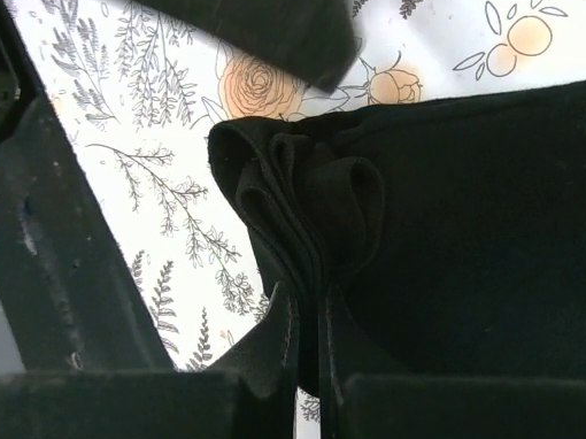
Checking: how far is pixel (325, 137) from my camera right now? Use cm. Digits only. 15.5
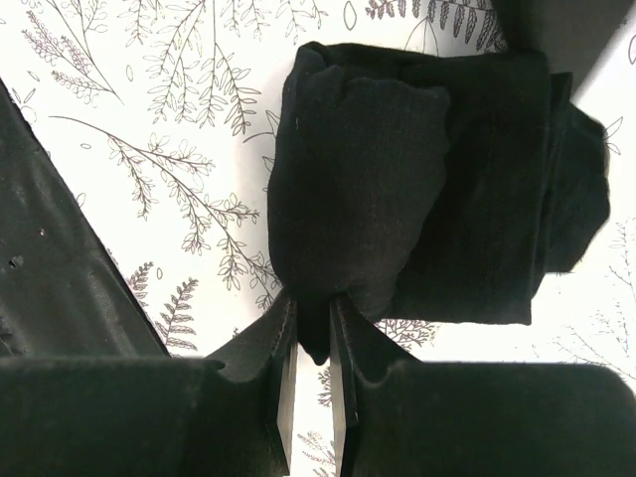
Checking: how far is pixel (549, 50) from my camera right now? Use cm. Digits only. 11.3
